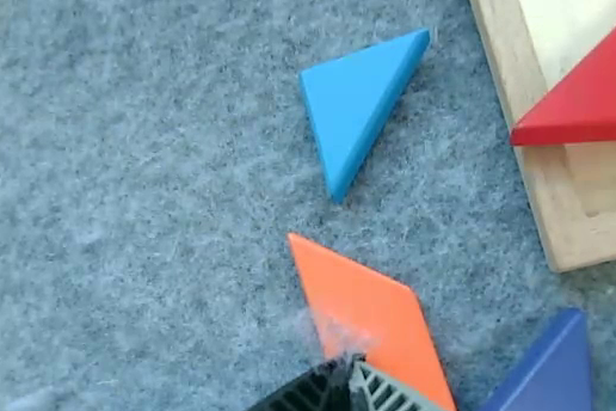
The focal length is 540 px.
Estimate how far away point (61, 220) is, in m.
0.153
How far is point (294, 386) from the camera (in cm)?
11.1
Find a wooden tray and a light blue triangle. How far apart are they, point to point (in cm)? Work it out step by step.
Wooden tray: at (608, 201), depth ≈ 12.8 cm
Light blue triangle: at (351, 93), depth ≈ 13.4 cm
Offset across the image ≈ 6.7 cm
Depth offset = 13.4 - 12.8 = 0.6 cm
Distance = √(offset across the image² + depth offset²) = √(6.7² + 0.6²) = 6.7 cm
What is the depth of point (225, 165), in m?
0.147
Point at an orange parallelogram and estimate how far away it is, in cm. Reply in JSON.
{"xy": [356, 304], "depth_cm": 12.8}
